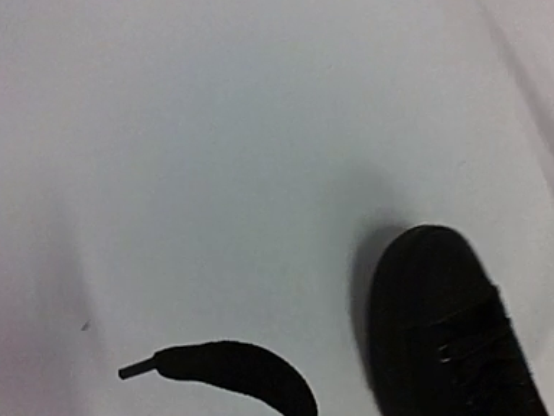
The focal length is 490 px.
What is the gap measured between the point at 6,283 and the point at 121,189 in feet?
0.25

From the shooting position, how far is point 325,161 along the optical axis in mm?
301

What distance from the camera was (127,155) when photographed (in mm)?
254

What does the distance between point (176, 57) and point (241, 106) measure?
51 mm

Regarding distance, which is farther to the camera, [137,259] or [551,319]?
[551,319]

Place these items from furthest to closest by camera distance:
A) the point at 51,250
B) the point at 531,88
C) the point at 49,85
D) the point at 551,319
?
the point at 531,88
the point at 551,319
the point at 49,85
the point at 51,250

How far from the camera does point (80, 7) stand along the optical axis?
27.6cm

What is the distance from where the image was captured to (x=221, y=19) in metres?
0.31

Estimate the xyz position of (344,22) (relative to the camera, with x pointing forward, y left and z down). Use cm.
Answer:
(35.7, -5.0, -14.3)

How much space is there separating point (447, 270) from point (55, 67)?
24.8cm

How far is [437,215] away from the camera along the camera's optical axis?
319 millimetres

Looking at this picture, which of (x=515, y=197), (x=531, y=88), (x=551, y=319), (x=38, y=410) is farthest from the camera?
(x=531, y=88)

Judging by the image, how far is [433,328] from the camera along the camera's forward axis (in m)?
0.24

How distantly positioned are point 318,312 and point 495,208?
17.5cm

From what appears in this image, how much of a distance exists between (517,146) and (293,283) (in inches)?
9.81

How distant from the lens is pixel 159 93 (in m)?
0.28

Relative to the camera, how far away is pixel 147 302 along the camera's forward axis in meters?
0.23

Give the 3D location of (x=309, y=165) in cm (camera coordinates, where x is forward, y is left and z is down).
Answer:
(29.5, -2.0, -2.6)

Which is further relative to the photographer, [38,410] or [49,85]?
[49,85]

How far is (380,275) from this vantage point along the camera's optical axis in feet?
0.87

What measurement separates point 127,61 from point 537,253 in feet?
1.07

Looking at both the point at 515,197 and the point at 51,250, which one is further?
the point at 515,197

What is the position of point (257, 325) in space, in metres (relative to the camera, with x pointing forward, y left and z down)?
(0.246, 0.010, 0.060)
